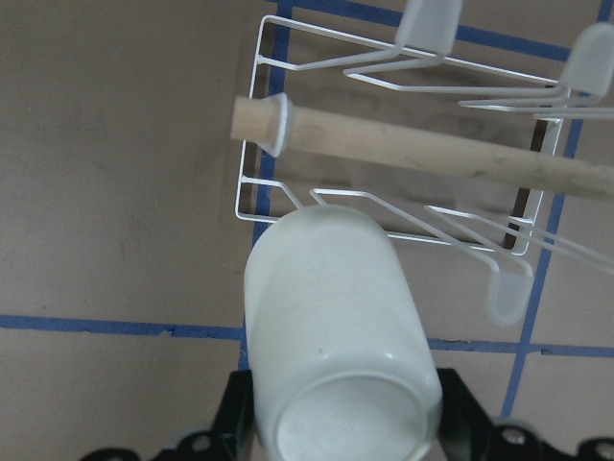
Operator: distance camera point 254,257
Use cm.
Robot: I'd say 18.4 cm.
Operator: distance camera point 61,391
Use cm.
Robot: I'd say 32.4 cm.
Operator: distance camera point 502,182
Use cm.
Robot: I'd say 15.6 cm.
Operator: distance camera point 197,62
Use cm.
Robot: I'd say 28.9 cm.
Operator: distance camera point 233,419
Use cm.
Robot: I'd say 12.2 cm.
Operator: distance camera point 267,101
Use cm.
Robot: I'd say 13.8 cm.
